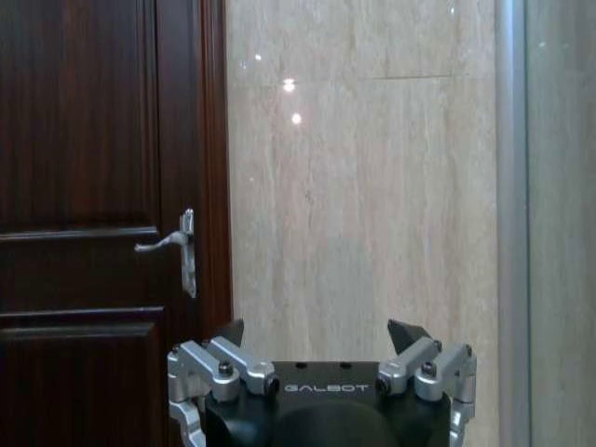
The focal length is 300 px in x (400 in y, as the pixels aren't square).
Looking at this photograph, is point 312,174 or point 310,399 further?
point 312,174

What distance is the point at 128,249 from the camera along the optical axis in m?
0.688

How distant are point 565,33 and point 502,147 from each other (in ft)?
0.533

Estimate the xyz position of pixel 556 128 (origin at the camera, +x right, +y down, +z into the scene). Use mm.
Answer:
(441, -128, 517)

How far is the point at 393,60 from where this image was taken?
0.569 m

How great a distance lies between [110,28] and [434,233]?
2.567 feet

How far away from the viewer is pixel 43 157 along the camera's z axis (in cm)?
69.7

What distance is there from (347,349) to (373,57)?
420 mm

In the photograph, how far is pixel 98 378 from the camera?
0.697 m

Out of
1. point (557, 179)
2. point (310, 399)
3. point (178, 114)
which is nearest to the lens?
point (310, 399)

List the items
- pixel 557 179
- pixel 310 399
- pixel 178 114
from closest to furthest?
pixel 310 399, pixel 557 179, pixel 178 114

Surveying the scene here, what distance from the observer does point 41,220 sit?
698 millimetres

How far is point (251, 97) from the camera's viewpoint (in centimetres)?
57.8

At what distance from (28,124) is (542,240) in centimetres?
108.2

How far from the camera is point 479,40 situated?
564 millimetres

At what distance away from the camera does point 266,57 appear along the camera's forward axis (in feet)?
1.891

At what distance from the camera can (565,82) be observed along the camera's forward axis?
519mm

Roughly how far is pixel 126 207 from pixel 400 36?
64.5cm

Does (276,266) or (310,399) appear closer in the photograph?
(310,399)

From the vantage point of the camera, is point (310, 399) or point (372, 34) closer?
point (310, 399)

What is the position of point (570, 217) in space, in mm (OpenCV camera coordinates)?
(480, -13, 533)

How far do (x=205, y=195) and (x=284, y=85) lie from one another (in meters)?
0.216

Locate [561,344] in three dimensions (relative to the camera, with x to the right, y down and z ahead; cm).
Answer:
(46.8, 15.8, 53.8)
